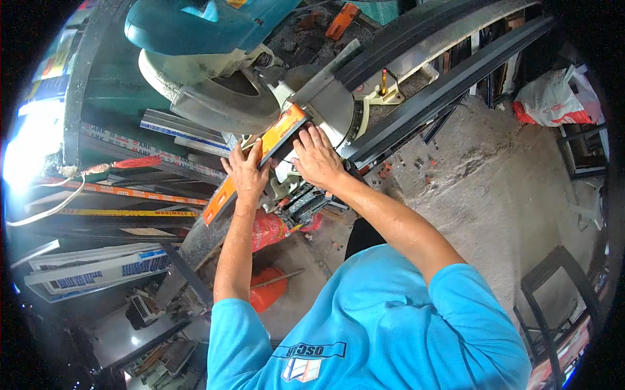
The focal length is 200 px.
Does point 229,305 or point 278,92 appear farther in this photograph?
point 278,92

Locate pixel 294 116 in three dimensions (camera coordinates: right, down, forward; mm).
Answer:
(-41, -212, 429)

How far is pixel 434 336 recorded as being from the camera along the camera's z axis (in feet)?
0.552

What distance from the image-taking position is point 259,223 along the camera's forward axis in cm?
104.2

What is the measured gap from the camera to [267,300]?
1337 millimetres

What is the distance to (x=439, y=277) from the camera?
0.769 feet

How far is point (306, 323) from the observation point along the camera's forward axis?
0.968 feet

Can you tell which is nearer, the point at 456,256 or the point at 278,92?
the point at 456,256

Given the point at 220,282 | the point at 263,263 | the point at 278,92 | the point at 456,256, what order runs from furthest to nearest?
1. the point at 263,263
2. the point at 278,92
3. the point at 220,282
4. the point at 456,256

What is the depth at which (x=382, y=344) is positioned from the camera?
20.5cm

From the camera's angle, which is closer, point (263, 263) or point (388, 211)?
point (388, 211)

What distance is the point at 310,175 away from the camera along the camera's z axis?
17.67 inches

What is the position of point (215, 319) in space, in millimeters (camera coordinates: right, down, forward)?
(-165, 192, 274)

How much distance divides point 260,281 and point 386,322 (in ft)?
4.114

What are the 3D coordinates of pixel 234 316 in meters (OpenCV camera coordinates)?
(-0.128, 0.180, 0.278)

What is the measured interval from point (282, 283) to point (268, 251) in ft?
1.013

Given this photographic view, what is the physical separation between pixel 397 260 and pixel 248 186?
396mm

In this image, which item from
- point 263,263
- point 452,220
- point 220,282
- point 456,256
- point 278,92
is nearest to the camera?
point 456,256

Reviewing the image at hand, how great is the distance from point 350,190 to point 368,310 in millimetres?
235

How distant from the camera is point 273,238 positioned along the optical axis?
1.120 metres

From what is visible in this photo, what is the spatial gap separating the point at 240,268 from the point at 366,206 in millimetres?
280

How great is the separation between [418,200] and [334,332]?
45.19 inches

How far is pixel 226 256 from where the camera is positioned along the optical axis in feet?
1.244
